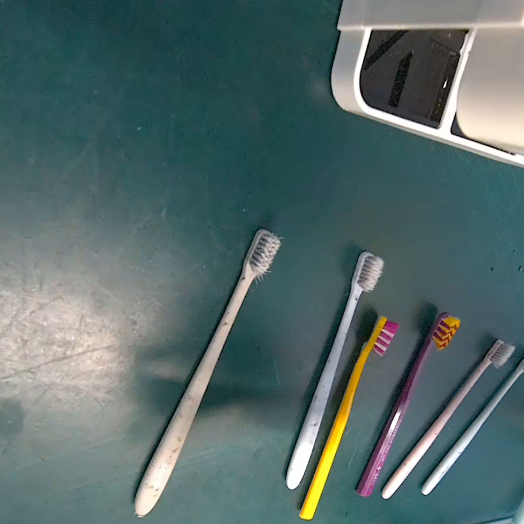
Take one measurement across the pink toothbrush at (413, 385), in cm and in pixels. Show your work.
Physical span ≈ 17.7 cm
Edges: (358, 492), (450, 316)
Apparent span = √((450 − 358)² + (492 − 316)²) = 199 px
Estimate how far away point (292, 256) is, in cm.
25.0
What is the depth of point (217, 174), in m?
0.207
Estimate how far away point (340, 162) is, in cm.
23.7
